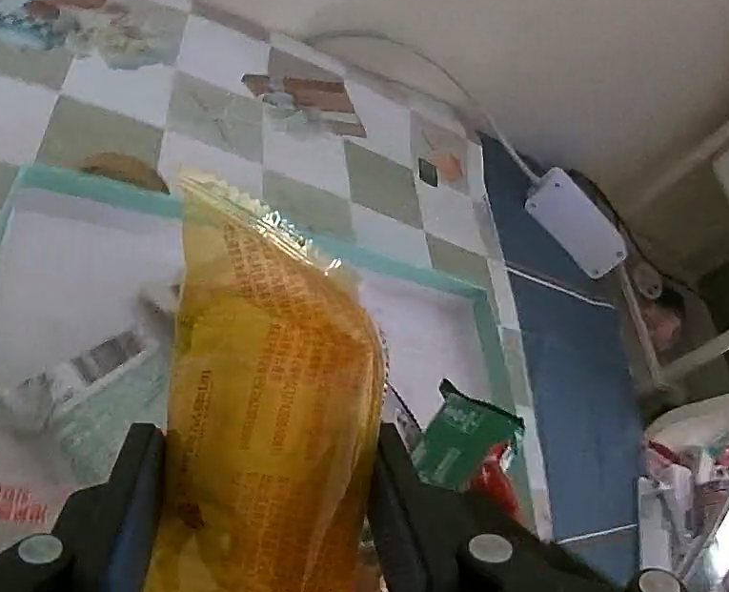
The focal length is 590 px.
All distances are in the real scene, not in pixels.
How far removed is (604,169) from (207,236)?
632mm

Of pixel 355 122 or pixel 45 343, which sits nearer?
pixel 45 343

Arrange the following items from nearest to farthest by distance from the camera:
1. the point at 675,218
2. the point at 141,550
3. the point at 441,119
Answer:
the point at 141,550
the point at 441,119
the point at 675,218

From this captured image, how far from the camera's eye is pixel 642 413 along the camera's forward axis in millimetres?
556

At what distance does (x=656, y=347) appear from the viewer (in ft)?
2.32

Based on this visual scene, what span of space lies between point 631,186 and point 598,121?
0.12 m

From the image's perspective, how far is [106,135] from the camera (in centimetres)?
29.1

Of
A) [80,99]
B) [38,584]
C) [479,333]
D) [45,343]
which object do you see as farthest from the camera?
[479,333]

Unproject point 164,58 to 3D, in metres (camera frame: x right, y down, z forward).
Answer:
(-0.129, -0.160, 0.351)

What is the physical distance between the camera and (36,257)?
0.23 metres

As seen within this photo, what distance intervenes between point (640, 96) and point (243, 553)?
618mm

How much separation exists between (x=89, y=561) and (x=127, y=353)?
0.15m

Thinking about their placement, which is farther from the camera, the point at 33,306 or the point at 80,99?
the point at 80,99

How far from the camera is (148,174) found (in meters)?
0.30

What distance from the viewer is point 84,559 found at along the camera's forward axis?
7.1 centimetres

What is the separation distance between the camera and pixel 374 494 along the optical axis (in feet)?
0.35

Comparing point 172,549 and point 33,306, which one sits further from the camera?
point 33,306

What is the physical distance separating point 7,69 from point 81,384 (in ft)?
0.67

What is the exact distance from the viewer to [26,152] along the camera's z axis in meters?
0.25

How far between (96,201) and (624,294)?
570 millimetres

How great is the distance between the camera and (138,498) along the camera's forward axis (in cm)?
9.0

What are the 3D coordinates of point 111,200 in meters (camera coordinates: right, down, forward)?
(-0.115, -0.044, 0.249)

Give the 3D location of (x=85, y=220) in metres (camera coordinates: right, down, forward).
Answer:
(-0.131, -0.036, 0.253)
